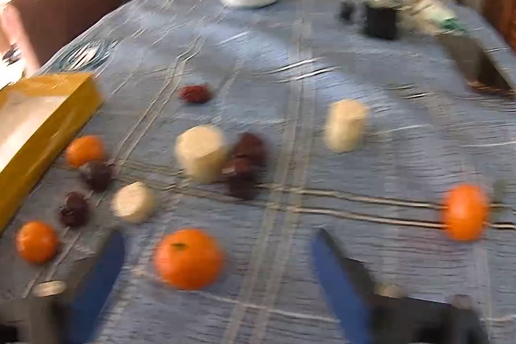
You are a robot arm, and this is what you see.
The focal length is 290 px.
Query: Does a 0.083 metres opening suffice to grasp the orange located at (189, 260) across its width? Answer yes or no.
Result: Yes.
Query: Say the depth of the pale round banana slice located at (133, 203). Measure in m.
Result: The pale round banana slice located at (133, 203) sits about 0.197 metres away.
